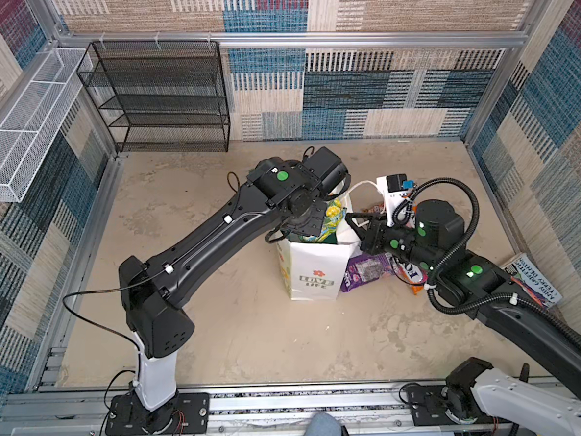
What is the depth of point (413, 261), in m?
0.631
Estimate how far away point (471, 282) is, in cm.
54.4
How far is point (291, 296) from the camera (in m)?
0.892
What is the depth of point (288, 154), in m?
1.230
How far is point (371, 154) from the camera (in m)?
1.214
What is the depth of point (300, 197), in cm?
50.9
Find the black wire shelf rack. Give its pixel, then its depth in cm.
(162, 95), 113.5 cm
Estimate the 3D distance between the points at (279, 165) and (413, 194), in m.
0.270
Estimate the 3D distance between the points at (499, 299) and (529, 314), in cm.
3.7
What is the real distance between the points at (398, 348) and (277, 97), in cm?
76.1
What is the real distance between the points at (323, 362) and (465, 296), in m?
0.398
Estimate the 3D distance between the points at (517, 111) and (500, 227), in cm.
32.9
